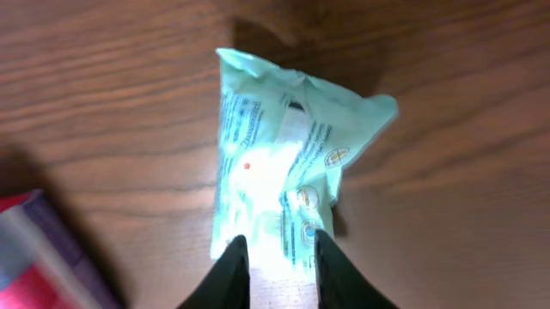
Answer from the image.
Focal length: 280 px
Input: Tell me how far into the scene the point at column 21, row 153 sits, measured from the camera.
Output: ~17.0cm
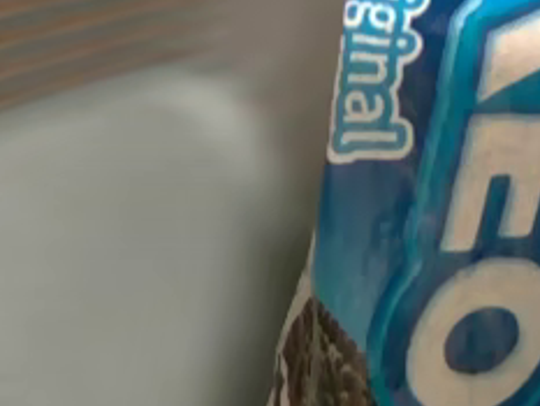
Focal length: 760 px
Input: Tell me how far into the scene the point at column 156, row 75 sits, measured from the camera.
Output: ~44.2cm
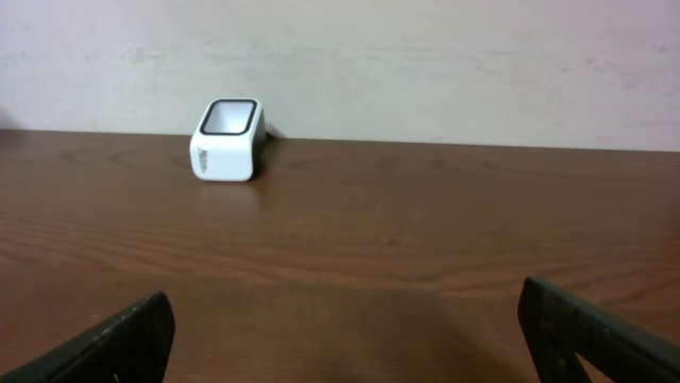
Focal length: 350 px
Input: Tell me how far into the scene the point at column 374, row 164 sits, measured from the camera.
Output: ~52.1cm
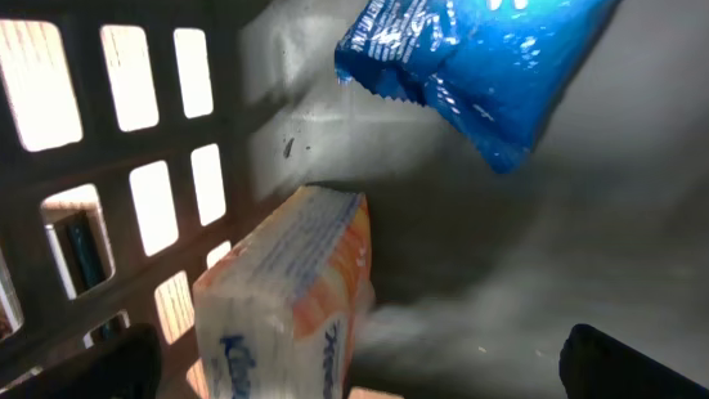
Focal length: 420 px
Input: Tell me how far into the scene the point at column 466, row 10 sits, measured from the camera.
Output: ~9.8cm
